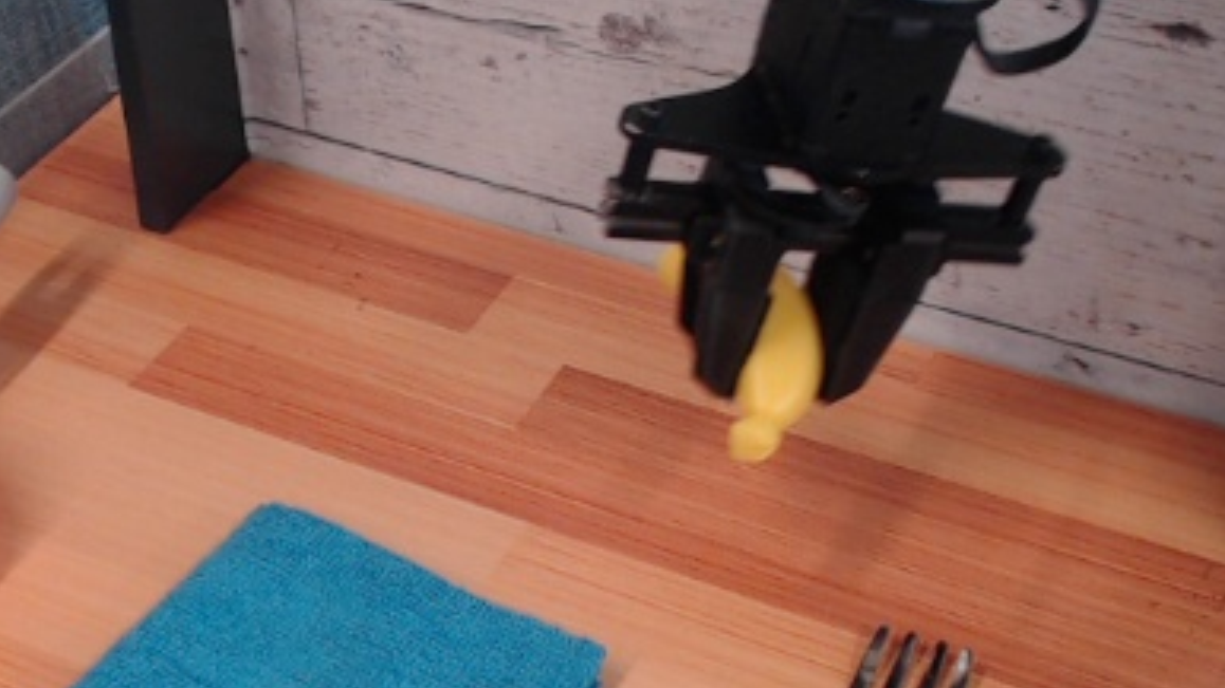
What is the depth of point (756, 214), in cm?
41.8
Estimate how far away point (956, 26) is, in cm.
39.3
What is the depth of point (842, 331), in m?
0.45
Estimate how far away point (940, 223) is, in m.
0.43
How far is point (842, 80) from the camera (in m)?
0.40
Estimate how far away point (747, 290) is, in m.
0.43
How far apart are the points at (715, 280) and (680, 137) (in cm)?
3.5
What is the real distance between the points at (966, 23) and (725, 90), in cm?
5.6
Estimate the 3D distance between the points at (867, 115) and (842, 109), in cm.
0.6
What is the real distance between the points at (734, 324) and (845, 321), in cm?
3.1
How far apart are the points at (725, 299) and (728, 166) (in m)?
0.03
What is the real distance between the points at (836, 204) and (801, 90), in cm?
3.2
